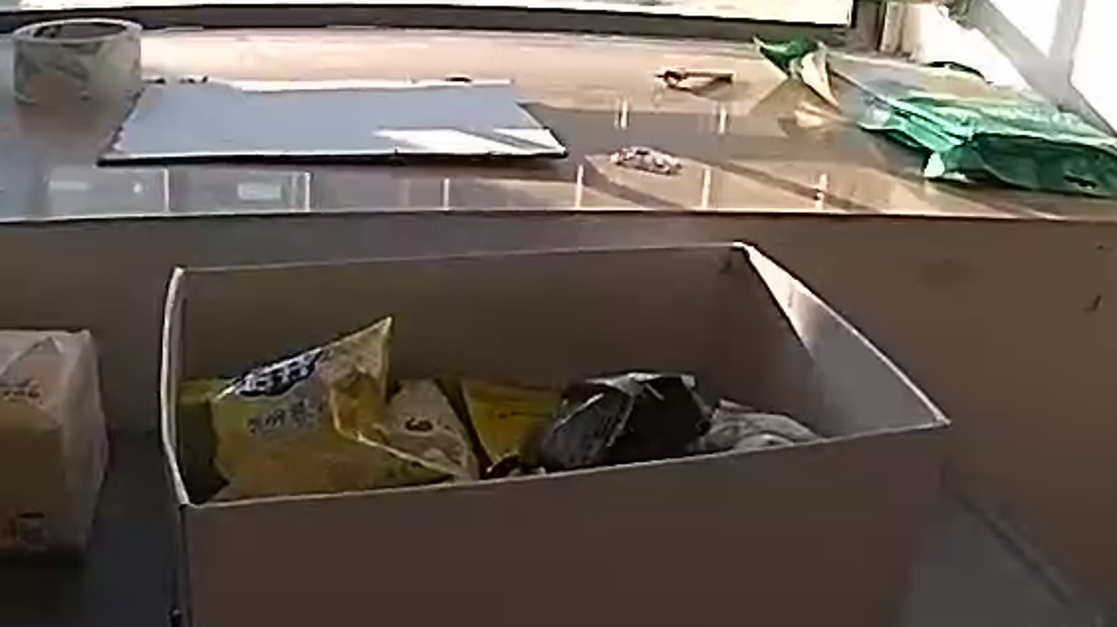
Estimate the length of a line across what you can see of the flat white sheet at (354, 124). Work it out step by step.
True span ≈ 27.5 cm
Opposite edges: (121, 126), (542, 123)
Span in pixels = √((542 - 121)² + (126 - 123)²) = 421 px
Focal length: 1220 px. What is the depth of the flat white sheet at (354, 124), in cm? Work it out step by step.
Distance from the camera = focal length · true span / span in pixels = 1220 · 27.5 / 421 = 79.7 cm
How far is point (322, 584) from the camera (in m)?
0.376
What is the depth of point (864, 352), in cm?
50.9
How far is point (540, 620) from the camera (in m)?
0.409
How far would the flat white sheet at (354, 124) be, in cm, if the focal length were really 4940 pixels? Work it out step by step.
Distance from the camera = focal length · true span / span in pixels = 4940 · 27.5 / 421 = 322.7 cm
